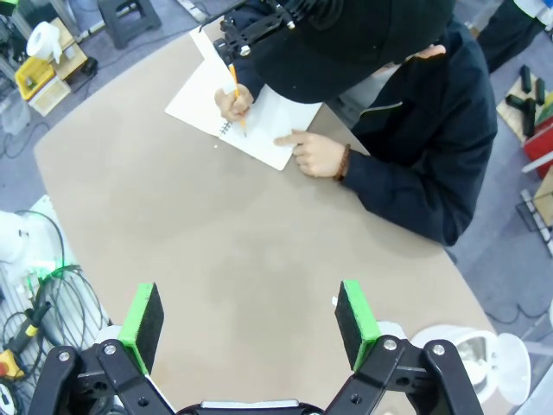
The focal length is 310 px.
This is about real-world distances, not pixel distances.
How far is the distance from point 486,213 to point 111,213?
180.0cm

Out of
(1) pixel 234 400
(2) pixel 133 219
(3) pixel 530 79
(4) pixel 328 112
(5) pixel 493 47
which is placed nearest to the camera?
(1) pixel 234 400

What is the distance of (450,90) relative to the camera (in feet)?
1.36

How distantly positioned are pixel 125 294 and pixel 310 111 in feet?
1.67

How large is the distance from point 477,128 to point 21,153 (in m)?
2.28

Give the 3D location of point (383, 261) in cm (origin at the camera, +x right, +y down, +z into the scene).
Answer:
(19.5, 8.5, 55.4)

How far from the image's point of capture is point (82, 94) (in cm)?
160.2

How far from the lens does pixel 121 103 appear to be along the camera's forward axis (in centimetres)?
61.1

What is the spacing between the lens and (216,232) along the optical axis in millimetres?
559

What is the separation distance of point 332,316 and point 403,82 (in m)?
0.43

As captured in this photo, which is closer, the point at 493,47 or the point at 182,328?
the point at 182,328

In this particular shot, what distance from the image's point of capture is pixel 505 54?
4.153 feet

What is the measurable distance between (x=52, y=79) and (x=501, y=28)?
8.389 feet

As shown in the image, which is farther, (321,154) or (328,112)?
(328,112)

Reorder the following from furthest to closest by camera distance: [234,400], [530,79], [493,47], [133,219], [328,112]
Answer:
[530,79] → [493,47] → [328,112] → [133,219] → [234,400]

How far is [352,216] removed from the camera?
1.873 feet

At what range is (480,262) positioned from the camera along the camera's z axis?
57.47 inches

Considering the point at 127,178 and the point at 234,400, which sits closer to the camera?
the point at 234,400

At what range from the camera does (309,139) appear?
543 millimetres

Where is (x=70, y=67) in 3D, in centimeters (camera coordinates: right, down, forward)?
(-125.9, -90.3, 147.1)

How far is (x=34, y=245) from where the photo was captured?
57.4cm

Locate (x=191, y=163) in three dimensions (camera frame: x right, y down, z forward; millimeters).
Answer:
(-164, -99, 584)

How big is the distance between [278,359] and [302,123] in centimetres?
44.7
